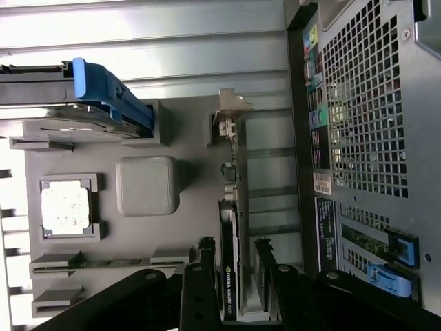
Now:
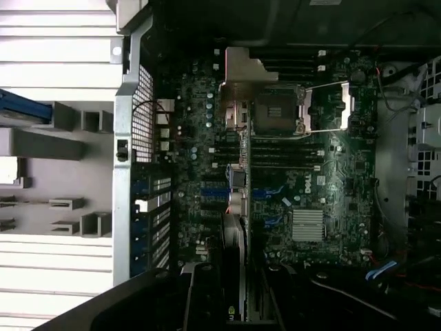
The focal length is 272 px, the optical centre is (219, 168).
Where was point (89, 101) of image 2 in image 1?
[189, 98]
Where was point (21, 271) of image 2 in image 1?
out of view
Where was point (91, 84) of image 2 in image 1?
[190, 72]
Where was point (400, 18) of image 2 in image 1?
out of view
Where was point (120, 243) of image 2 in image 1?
out of view
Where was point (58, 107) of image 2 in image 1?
[161, 110]
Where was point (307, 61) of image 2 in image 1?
out of view
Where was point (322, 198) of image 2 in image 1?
out of view
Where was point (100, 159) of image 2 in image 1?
[216, 185]
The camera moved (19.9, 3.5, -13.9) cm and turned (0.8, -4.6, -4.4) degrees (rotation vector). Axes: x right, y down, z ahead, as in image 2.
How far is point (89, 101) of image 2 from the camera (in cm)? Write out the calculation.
Same point in image 1: (189, 98)
Lens distortion: small
Corrected for the turn = (189, 98) rotated by (-0.8, 4.6, 4.4) degrees = (216, 101)
Shift in x = 216 − 89 = 127 px
Pixels from centre = 216 − 219 = -3 px
Depth = (focal length × move right − pixels from centre × move ahead) ÷ shift = (272 × 19.9 − (-3) × (-13.9)) ÷ 127 = (5412.8 − 41.7) ÷ 127 = 5371.1 ÷ 127 = 42.3 cm
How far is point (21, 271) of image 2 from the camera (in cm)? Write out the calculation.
Same point in image 1: out of view, so can't triangulate
Estimated depth ≈ 42.8 cm
